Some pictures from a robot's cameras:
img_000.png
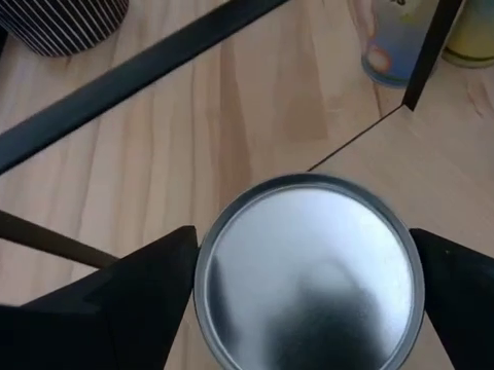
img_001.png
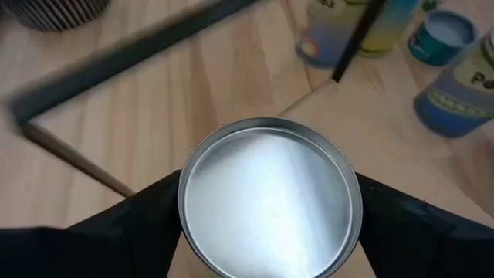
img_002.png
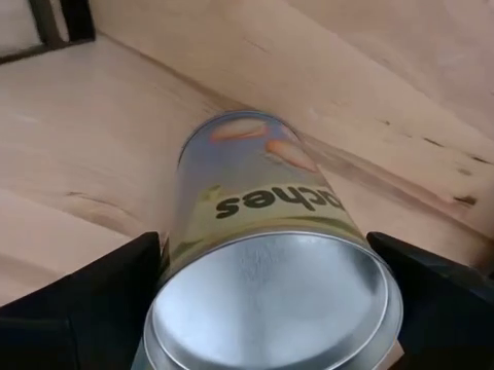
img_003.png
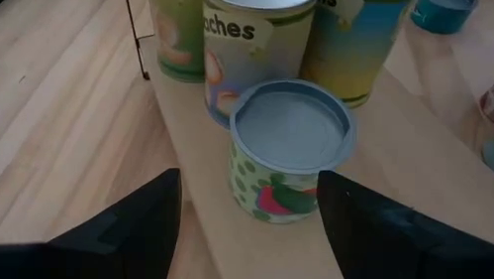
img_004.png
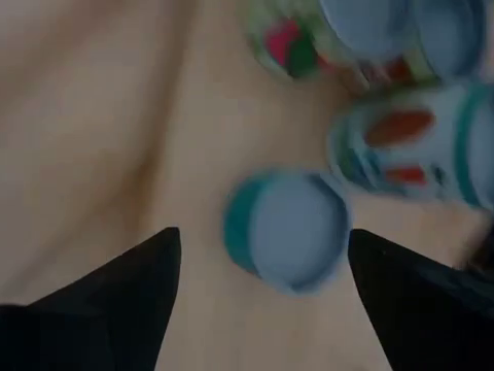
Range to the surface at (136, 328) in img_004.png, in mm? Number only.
71
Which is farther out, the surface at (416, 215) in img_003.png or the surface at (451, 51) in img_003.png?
surface at (451, 51) in img_003.png
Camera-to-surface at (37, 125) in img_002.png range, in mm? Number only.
148
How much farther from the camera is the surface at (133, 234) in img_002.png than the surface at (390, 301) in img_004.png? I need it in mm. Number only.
95
